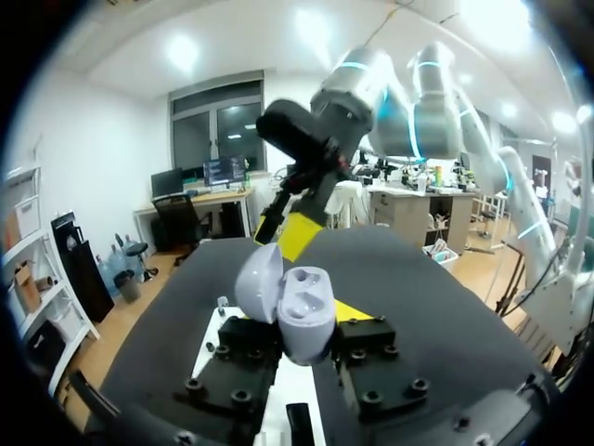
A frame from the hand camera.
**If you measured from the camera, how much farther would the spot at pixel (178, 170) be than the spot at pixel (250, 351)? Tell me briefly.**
My estimate is 2.13 m.

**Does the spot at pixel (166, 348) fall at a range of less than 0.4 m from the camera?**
yes

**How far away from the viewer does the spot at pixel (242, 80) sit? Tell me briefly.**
2.23 m, roughly.

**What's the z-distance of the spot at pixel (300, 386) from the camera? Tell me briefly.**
0.17 m from the camera.

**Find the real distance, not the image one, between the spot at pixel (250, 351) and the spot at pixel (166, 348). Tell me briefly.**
~0.27 m

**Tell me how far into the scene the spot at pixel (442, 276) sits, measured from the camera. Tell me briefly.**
0.35 m or so.

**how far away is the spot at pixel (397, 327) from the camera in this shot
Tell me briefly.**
I'd say 0.25 m.

